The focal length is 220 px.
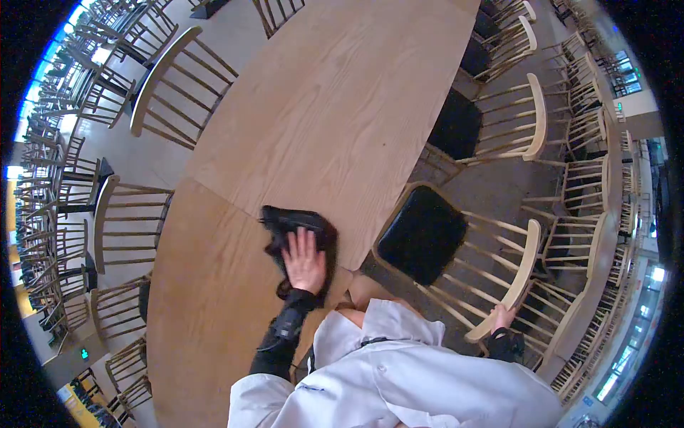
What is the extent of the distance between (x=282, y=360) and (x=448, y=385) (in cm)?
31.7

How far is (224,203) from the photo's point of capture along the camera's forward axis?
55.0 centimetres

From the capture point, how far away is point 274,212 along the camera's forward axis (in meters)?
0.56

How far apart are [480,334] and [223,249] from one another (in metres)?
0.80

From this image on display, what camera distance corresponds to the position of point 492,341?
435 mm

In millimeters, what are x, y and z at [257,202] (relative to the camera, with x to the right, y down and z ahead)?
(-225, -37, 560)

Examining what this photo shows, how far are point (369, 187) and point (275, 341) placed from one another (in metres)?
0.42

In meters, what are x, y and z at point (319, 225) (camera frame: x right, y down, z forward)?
(-0.054, 0.024, 0.557)

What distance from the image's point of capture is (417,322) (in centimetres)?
47.4

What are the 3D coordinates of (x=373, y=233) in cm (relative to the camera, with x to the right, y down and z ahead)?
(8.4, 4.5, 56.6)

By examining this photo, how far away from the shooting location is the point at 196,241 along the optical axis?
546mm

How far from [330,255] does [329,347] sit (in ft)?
0.76

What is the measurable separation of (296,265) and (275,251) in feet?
0.22

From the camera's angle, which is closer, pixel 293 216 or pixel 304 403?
pixel 304 403

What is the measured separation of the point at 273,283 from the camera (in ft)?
1.82

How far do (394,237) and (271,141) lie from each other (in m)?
0.62

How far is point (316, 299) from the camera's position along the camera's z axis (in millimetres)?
546

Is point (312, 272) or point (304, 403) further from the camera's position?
point (312, 272)

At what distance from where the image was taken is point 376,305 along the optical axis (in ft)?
1.80

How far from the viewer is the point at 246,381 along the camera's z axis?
258mm
